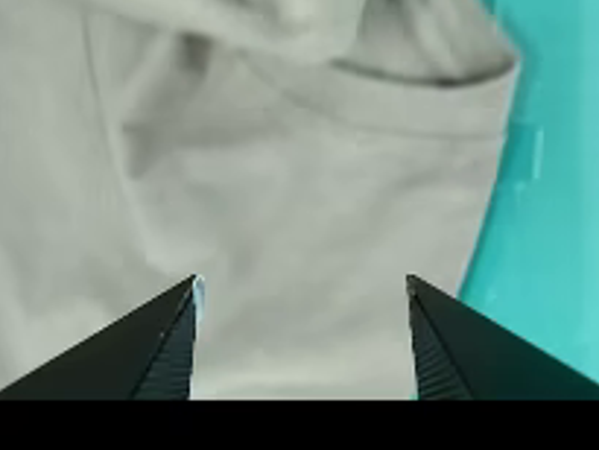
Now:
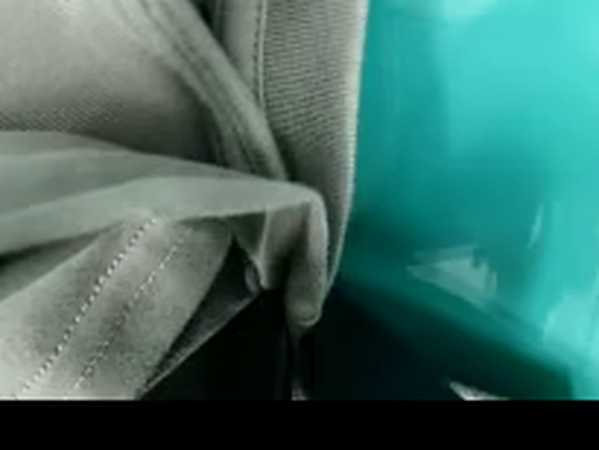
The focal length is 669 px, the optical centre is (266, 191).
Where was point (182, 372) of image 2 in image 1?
on the gripper
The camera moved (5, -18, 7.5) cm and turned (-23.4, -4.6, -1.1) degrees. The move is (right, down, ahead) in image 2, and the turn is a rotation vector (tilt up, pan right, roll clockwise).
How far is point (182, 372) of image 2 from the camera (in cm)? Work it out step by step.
Same point in image 1: it moves with the camera, so can't triangulate
Depth ≈ 10.9 cm
